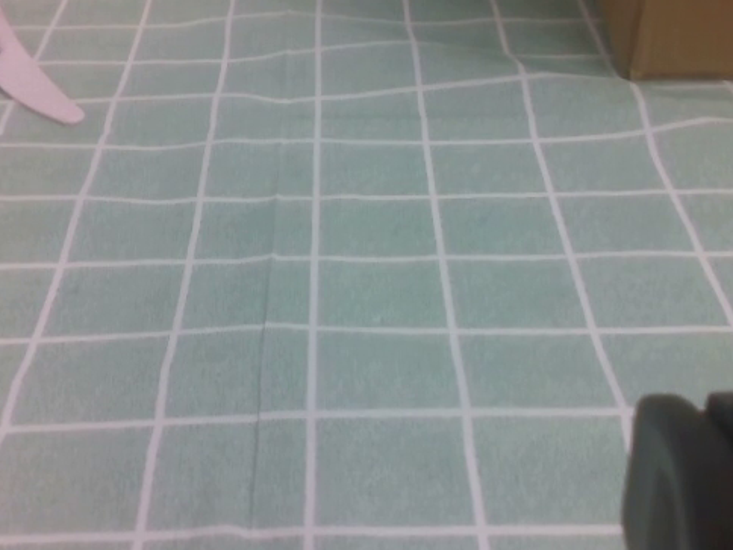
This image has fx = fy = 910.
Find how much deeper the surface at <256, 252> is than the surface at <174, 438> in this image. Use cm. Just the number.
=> 7
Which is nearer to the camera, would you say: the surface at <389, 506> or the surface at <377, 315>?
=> surface at <389, 506>
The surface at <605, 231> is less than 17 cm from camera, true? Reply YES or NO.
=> NO
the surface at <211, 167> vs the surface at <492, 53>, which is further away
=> surface at <492, 53>
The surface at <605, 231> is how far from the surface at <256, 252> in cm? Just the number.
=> 13
